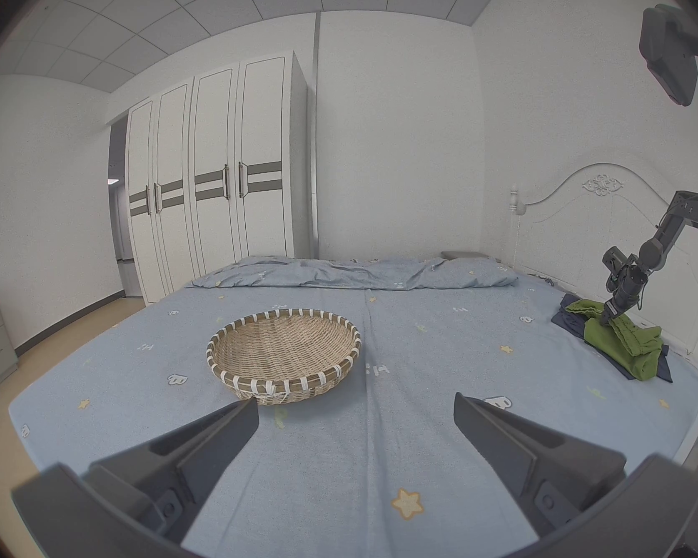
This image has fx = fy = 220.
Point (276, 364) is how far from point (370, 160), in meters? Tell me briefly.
The actual distance between point (370, 160) and point (276, 364) is close to 1.807m.

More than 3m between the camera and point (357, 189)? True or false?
false

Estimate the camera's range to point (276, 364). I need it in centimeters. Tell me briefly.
Point (276, 364) is at a depth of 41.6cm.

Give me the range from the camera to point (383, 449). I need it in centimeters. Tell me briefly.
The depth of point (383, 449) is 23.2cm.

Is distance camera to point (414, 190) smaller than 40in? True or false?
false

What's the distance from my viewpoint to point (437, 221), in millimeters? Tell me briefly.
The distance from the camera to point (437, 221) is 1840mm.

